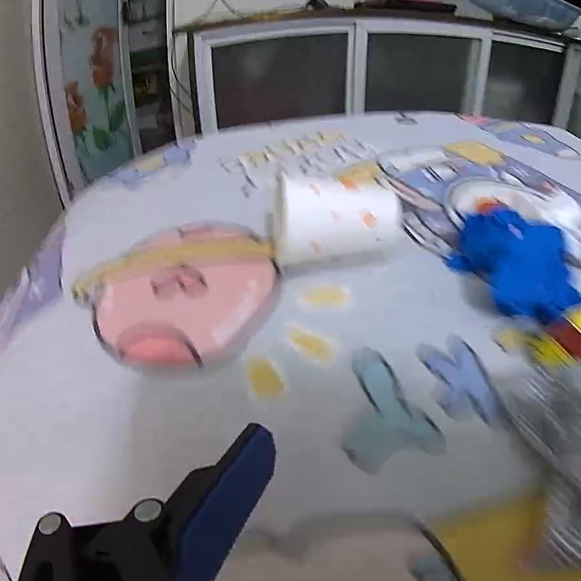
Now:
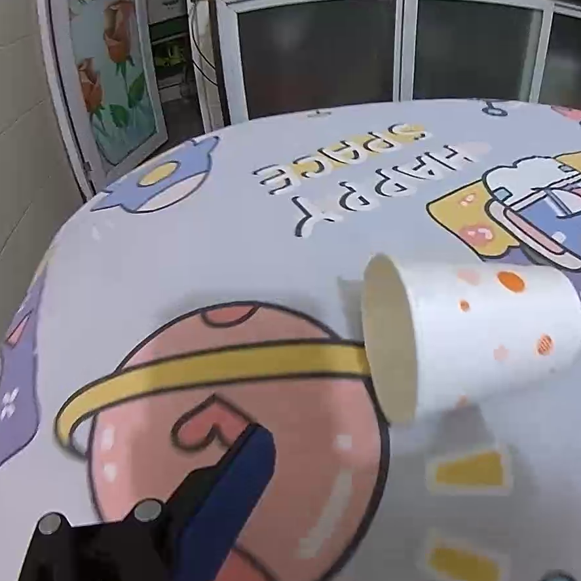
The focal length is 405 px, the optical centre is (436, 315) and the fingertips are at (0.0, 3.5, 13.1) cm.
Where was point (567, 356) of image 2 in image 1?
[388, 231]
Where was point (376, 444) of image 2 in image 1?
[271, 285]
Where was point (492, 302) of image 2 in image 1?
[336, 194]
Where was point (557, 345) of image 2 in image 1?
[379, 222]
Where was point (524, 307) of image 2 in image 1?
[356, 199]
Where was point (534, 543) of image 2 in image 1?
[356, 335]
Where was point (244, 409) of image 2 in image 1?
[197, 269]
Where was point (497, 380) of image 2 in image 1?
[337, 238]
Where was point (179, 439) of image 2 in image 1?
[155, 286]
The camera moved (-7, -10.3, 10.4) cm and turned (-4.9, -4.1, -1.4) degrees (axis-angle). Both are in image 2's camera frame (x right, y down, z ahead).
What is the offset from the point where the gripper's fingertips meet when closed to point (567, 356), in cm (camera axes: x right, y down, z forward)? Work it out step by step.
Same point in image 1: (388, 231)
Lens distortion: small
Without the rotation = (388, 231) rotated by (4.9, 4.1, 1.4) degrees = (419, 194)
Disparity in y = 194 − 356 = -162 px
Pixels from centre = 194 − 315 = -121 px
Depth = (focal length × move down − pixels from centre × move ahead) ÷ disparity = (405 × (-10.3) − (-121) × 10.4) ÷ (-162) = (-4171.5 − (-1258.4)) ÷ (-162) = -2913.1 ÷ (-162) = 18.0 cm
Right of the camera ≈ 6.1 cm
Down from the camera ≈ 1.9 cm
From the fingertips = (right, down, depth) − fingertips = (6.1, 1.9, 18.0) − (0.0, 3.5, 13.1) = (6.1, -1.6, 4.9) cm
Between the fingers? no
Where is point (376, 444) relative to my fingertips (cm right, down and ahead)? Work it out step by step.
Same point in image 1: (271, 285)
Lens distortion: small
Without the rotation = (271, 285) rotated by (4.9, 4.1, 1.4) degrees = (304, 247)
Disparity in y = 247 − 444 = -197 px
Pixels from centre = 247 − 315 = -68 px
Depth = (focal length × move down − pixels from centre × move ahead) ÷ disparity = (405 × (-10.3) − (-68) × 10.4) ÷ (-197) = (-4171.5 − (-707.2)) ÷ (-197) = -3464.3 ÷ (-197) = 17.6 cm
Right of the camera ≈ -2.7 cm
Down from the camera ≈ 5.9 cm
From the fingertips = (right, down, depth) − fingertips = (-2.7, 5.9, 17.6) − (0.0, 3.5, 13.1) = (-2.7, 2.4, 4.5) cm
Between the fingers? no
